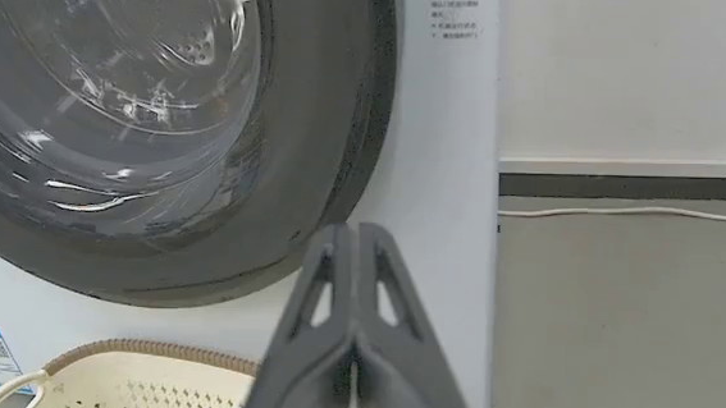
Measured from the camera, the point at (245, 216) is 48 cm away.
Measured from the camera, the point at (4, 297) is 65 cm away.
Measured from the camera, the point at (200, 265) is 51 cm away.
